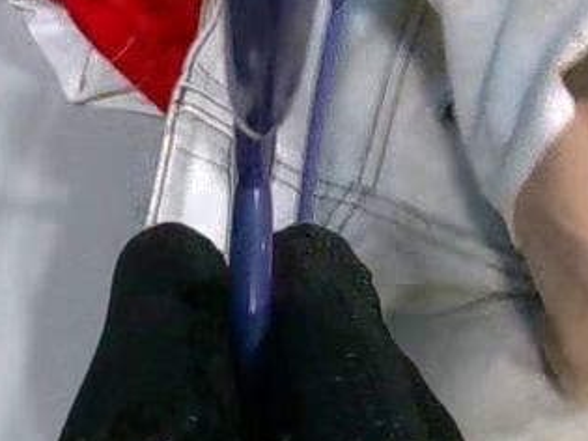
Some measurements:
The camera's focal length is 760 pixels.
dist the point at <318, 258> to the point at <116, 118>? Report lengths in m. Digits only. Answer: 0.235
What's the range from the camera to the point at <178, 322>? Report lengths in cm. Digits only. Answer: 7.1
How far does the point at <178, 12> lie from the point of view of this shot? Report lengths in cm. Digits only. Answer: 30.8
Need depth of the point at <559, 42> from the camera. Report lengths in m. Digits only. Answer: 0.213
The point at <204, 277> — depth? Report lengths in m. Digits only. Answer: 0.079
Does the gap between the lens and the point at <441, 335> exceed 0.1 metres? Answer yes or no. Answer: Yes.
